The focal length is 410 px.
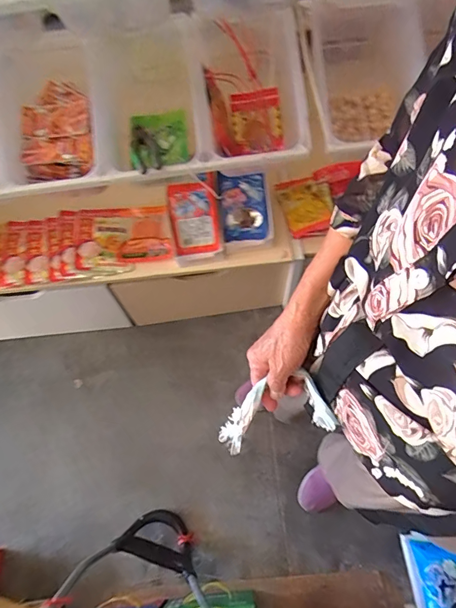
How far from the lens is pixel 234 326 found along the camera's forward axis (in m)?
1.28

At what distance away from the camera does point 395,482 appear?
36.8 cm

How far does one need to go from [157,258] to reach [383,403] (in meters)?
0.78

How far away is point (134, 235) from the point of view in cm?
105.0

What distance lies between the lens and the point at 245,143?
867 millimetres

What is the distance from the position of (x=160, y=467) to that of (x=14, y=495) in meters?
0.40

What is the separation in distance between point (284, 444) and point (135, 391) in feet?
1.52

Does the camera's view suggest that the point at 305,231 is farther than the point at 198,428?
No

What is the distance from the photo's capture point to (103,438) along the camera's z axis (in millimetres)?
1177

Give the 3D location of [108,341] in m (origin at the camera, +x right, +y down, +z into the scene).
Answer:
(-0.381, 0.121, 1.292)

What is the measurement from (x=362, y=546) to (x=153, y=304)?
2.793 ft

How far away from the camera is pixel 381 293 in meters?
0.28

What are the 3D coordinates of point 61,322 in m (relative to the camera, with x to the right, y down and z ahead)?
(-0.502, 0.056, 1.224)

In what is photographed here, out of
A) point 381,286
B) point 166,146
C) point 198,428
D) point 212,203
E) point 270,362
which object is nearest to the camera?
point 381,286

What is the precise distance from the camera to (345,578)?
3.325 ft

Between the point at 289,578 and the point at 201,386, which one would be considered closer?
the point at 289,578

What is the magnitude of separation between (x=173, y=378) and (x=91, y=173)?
66.6cm

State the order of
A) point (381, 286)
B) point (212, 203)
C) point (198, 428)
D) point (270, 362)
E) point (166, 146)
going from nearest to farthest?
point (381, 286)
point (270, 362)
point (166, 146)
point (212, 203)
point (198, 428)

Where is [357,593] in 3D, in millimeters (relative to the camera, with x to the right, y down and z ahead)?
(318, 710, 995)

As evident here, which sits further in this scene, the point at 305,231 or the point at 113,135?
the point at 305,231

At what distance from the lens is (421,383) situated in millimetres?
286

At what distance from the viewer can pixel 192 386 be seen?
1.22m

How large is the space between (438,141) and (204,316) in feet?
3.56
